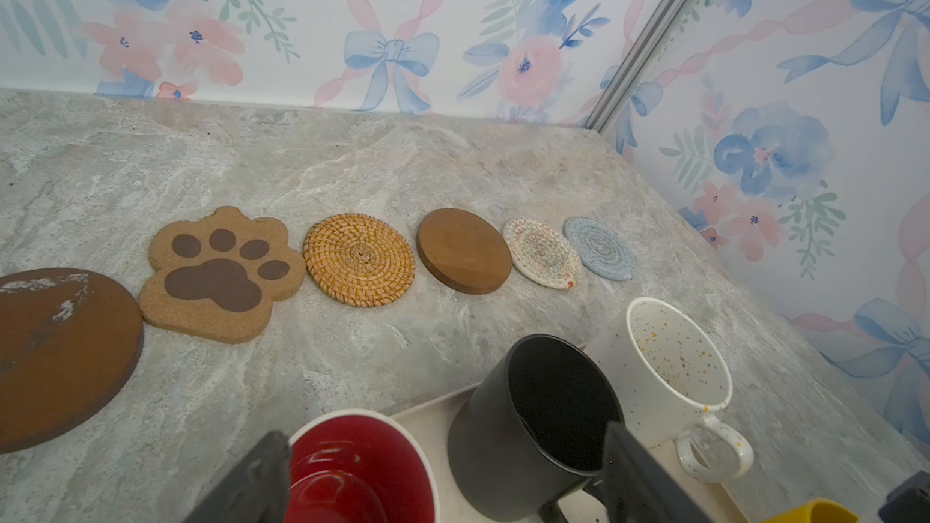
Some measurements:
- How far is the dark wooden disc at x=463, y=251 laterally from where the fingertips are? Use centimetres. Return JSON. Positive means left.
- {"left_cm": -3.0}
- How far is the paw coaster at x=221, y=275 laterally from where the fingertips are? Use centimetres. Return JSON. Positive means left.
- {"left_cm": 17.0}
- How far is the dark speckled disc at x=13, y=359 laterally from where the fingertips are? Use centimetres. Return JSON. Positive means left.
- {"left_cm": 24.5}
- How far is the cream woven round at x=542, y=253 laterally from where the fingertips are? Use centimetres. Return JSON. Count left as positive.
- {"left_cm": -12.9}
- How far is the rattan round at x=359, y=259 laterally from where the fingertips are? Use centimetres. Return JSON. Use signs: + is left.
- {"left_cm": 7.2}
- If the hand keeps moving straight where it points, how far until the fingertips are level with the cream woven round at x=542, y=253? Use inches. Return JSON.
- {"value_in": 14.0}
